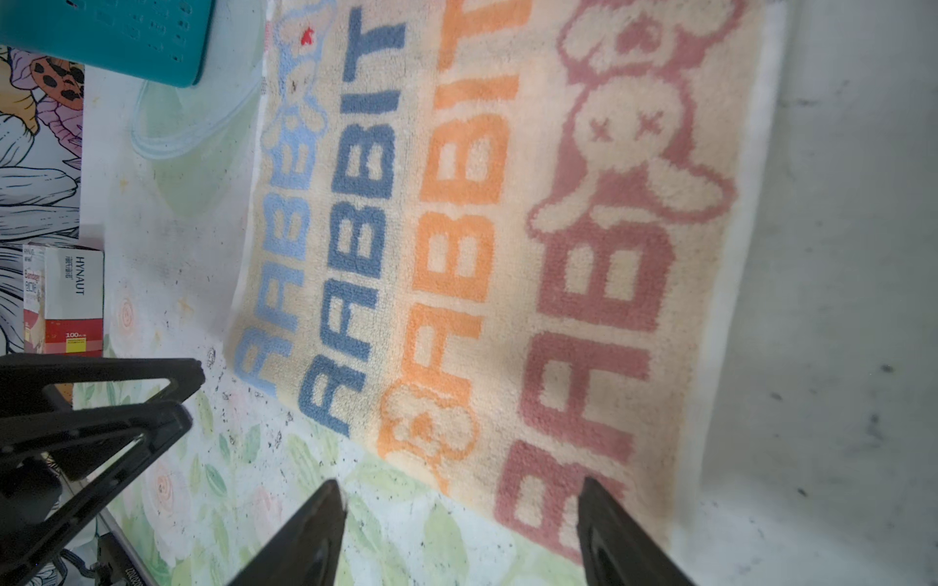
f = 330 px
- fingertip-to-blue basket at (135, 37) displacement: left 0.22 meters / up 0.14 meters / forward 0.22 meters
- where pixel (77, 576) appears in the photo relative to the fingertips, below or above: below
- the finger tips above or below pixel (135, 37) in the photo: below
